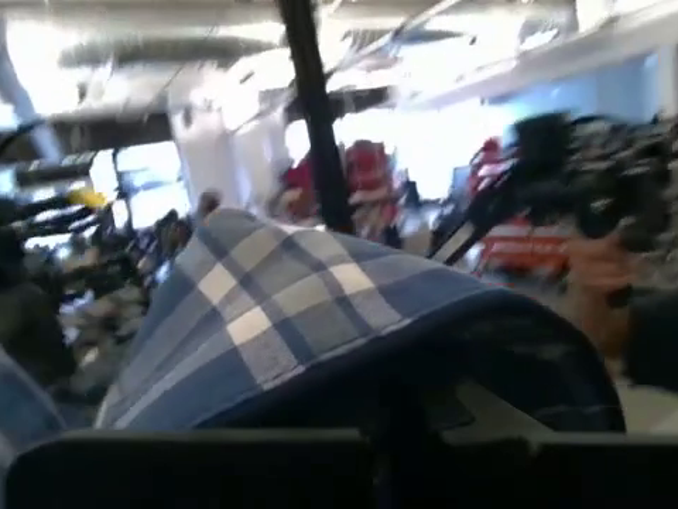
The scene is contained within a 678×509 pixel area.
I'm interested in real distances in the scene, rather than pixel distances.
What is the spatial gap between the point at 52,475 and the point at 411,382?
0.051m

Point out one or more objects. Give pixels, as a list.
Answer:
- plaid shirt (304, 332)

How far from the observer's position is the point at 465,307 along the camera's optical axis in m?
0.076

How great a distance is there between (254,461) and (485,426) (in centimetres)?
3.5

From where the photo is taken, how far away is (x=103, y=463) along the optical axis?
0.110ft

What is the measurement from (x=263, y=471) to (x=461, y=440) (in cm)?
3.1

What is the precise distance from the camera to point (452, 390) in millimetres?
68

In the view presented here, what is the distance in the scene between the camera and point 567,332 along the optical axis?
3.36 inches

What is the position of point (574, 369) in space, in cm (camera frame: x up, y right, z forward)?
(-2.2, 4.5, 8.8)

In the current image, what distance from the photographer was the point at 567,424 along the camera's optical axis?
3.56 inches

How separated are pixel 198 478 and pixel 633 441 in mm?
33

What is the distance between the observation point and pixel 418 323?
0.074 metres

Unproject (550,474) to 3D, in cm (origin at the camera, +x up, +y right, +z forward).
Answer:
(-1.8, 1.7, 3.7)

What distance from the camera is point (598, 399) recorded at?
8.9 centimetres

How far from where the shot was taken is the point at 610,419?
0.294 feet
